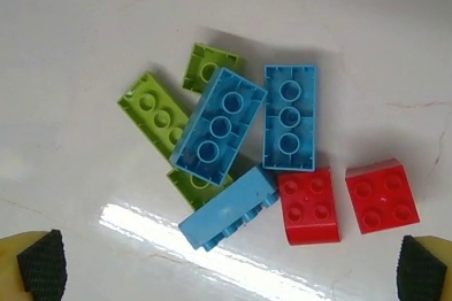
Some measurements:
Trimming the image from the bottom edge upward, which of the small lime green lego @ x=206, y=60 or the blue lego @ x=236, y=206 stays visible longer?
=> the small lime green lego
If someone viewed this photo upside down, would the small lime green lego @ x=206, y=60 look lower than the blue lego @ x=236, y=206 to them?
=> yes
